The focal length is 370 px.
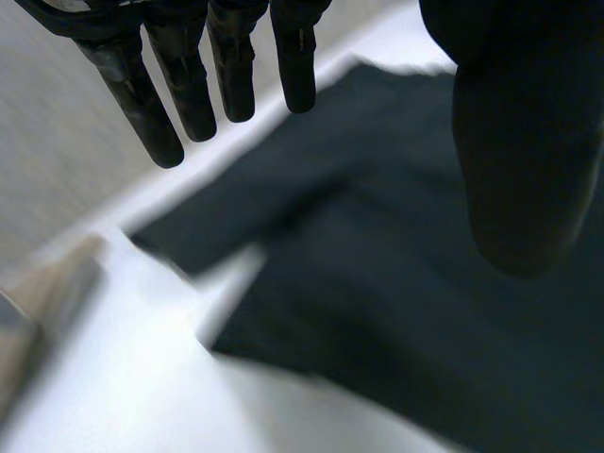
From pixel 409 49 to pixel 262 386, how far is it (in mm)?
603

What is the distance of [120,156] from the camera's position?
26.89 inches

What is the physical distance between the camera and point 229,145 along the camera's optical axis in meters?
0.66

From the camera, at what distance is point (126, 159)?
2.266 ft

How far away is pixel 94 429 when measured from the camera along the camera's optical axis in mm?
276

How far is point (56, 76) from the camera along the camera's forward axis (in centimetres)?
59.7

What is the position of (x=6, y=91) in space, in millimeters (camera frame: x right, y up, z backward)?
(-459, 215, -568)

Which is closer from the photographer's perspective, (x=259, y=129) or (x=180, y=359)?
(x=180, y=359)

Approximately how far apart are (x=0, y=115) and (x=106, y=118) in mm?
148

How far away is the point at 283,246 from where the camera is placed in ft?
1.19

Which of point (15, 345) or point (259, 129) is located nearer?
point (15, 345)

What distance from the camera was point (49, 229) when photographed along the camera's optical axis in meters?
0.65

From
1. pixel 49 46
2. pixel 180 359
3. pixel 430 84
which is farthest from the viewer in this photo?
pixel 49 46

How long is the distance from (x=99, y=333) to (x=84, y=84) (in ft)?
1.51

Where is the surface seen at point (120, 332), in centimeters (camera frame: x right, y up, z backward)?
(-17.7, -10.0, -35.7)

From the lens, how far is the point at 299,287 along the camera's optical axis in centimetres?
31.2

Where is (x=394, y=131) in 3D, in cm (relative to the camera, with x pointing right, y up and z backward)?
(10.7, 11.5, -43.3)

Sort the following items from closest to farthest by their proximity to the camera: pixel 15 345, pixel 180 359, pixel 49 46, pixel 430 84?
pixel 180 359
pixel 15 345
pixel 430 84
pixel 49 46

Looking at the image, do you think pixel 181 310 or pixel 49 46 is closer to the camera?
pixel 181 310

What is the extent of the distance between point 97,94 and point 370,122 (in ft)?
1.58

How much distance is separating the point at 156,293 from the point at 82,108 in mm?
432

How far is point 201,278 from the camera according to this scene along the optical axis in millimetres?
371

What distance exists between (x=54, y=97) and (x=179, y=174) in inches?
9.05
